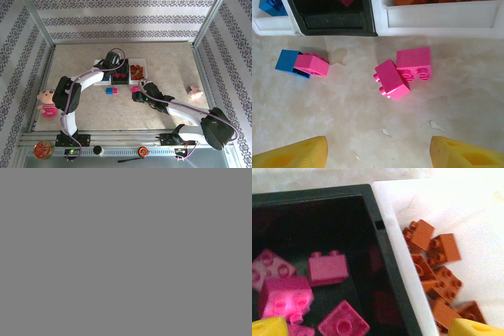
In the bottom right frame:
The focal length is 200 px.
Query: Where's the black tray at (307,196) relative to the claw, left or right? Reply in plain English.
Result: To bring the tool in line with the black tray at (307,196), nudge it left.
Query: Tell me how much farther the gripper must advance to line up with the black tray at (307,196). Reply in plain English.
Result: To be level with the black tray at (307,196), the gripper must still advance 2.7 inches.
